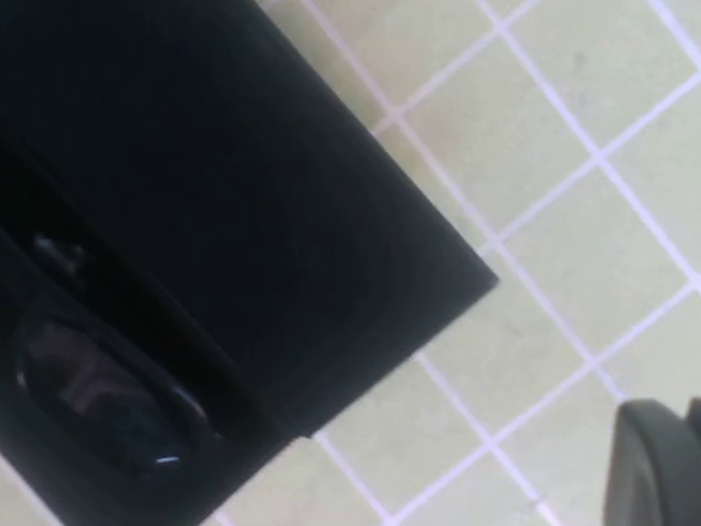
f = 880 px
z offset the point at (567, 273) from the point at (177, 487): 0.04 metres
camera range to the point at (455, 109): 0.29 metres
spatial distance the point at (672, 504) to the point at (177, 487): 0.19 metres
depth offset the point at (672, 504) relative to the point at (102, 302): -0.16 metres
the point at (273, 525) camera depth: 0.29 metres
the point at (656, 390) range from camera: 0.29 metres
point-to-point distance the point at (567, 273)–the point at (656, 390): 0.05 metres
